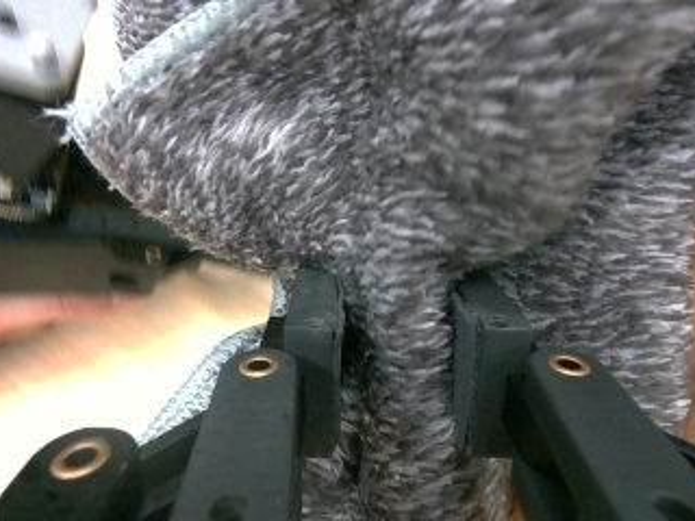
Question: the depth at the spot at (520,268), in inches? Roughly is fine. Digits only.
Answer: 4

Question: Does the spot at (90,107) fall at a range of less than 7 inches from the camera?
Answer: yes

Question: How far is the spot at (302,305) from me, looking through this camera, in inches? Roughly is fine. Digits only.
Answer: 3

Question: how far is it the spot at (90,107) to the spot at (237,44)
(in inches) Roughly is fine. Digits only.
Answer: 1

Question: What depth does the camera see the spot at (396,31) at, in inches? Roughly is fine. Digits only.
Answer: 3

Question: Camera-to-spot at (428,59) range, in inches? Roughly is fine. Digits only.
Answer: 3

